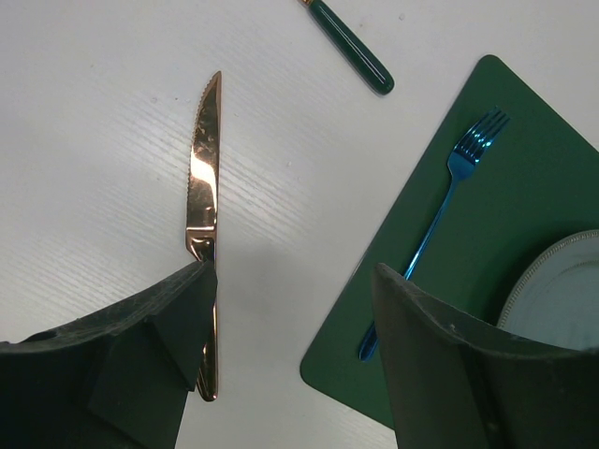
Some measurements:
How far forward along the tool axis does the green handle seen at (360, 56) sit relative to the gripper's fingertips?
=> approx. 17.6 centimetres
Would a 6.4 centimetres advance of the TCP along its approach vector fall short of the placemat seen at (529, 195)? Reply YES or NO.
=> YES
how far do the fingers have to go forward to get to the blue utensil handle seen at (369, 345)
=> approx. 2.3 centimetres
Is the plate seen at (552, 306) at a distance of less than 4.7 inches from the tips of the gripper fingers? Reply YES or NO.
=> NO
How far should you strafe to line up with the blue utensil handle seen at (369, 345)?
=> right: 5.3 centimetres
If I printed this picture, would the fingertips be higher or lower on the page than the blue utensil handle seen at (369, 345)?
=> higher
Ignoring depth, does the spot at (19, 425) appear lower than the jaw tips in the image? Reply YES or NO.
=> YES
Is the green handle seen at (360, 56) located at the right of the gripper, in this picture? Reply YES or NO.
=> YES
